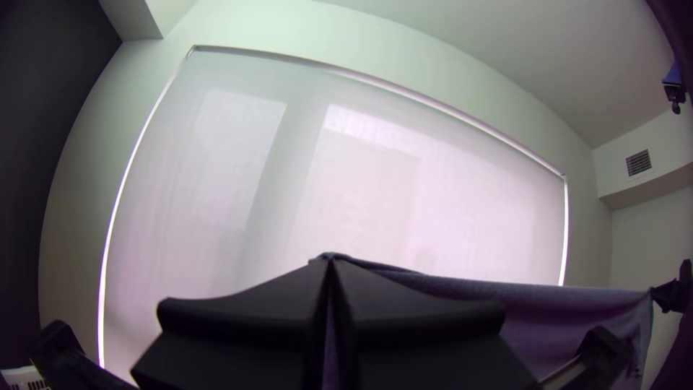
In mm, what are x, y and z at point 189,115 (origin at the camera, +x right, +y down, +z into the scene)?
(-489, -296, 738)

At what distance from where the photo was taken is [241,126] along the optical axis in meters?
0.75

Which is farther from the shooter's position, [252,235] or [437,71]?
[437,71]

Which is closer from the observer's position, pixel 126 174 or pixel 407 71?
pixel 126 174

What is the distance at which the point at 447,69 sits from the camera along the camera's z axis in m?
0.88

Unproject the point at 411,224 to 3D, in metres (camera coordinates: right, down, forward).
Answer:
(0.251, 0.075, 0.733)

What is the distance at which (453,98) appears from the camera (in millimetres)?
846

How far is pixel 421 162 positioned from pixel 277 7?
93.5 cm

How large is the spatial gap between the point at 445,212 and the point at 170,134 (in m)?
0.97

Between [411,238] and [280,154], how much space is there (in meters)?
0.47

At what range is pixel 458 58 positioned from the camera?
3.000 feet

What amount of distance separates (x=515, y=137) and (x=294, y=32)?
3.450ft

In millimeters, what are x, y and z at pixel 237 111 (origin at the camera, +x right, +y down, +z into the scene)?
(-307, -294, 756)

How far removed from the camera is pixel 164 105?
738 millimetres

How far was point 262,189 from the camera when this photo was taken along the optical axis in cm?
71.1

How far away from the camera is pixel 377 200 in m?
0.74

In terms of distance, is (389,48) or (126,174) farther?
(389,48)

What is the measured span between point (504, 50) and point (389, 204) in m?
0.97

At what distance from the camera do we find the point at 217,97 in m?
0.76

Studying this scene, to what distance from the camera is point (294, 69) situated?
81.3 cm

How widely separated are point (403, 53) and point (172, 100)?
928 mm
